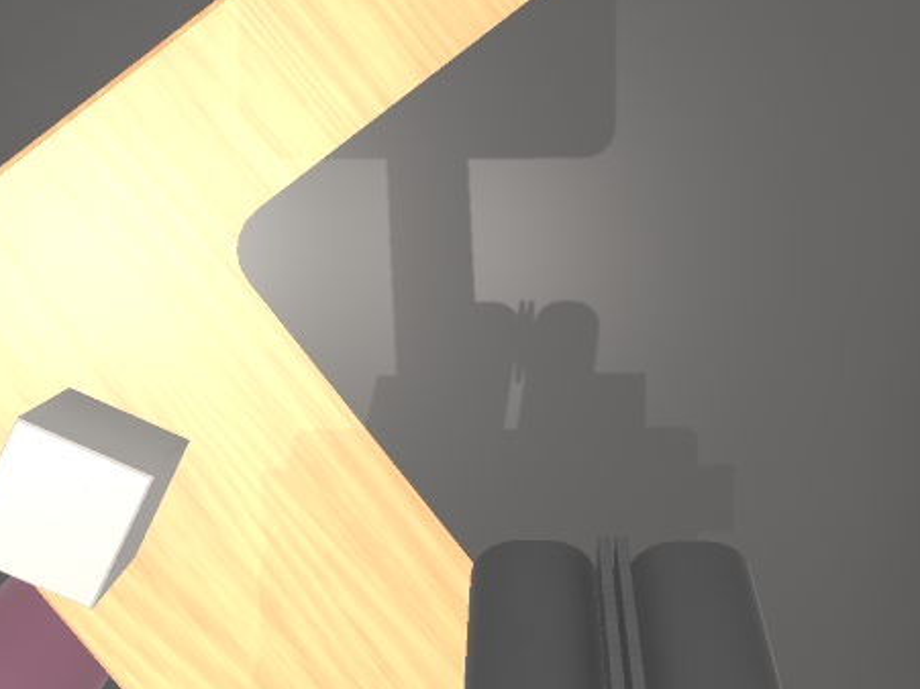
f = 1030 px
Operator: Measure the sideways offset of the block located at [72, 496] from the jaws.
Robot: left by 100mm
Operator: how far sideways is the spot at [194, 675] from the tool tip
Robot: left by 86mm
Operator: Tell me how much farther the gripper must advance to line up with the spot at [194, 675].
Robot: 88mm
